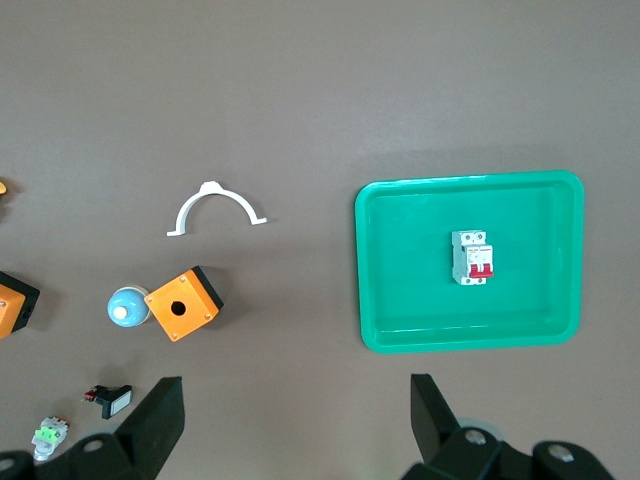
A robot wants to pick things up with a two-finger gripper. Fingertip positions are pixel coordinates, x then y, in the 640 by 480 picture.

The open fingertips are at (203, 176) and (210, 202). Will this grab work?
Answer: Yes

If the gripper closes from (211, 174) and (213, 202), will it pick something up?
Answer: Yes

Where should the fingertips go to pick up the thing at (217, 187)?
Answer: [[209, 175], [214, 201]]

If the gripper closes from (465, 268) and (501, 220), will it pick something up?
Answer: No

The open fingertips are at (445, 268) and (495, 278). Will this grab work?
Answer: Yes

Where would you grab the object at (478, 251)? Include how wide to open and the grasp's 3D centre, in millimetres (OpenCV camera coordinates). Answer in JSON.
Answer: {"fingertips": [[449, 257], [495, 258]], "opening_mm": 66, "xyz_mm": [217, 24, 559]}

